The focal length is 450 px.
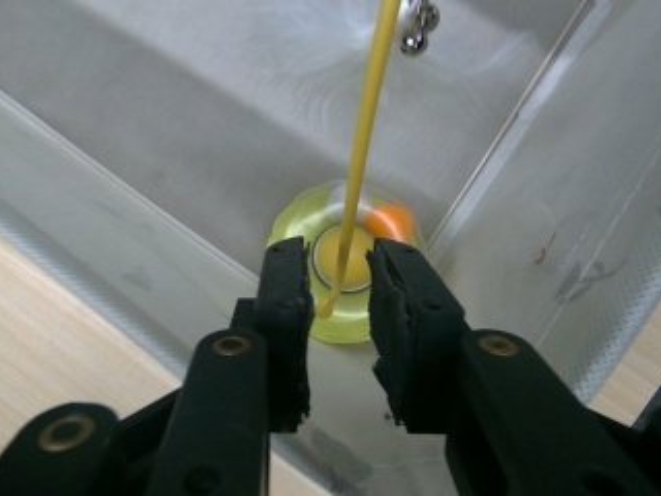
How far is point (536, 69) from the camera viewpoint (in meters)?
0.288

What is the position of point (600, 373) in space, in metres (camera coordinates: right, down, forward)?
(0.056, 0.026, 0.097)

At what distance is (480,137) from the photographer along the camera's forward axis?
0.950ft

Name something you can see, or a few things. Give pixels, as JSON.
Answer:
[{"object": "thin yellow stick", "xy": [358, 156]}]

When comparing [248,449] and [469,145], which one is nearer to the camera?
[248,449]

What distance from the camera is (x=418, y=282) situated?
8.8cm

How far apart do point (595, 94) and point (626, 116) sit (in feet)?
0.184

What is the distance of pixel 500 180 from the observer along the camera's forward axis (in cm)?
27.8

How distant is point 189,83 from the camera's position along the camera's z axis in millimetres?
295

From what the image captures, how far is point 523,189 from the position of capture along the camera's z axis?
22.3cm

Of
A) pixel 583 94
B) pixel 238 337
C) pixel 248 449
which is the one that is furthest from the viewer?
pixel 583 94

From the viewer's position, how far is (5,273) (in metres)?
0.303

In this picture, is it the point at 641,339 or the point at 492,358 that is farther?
the point at 641,339

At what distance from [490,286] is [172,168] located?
0.214 meters

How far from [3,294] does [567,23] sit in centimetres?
41.7

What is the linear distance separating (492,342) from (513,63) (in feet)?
0.869

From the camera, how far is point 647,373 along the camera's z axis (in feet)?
0.939

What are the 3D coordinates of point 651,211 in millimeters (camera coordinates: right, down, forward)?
(75, -8, 110)
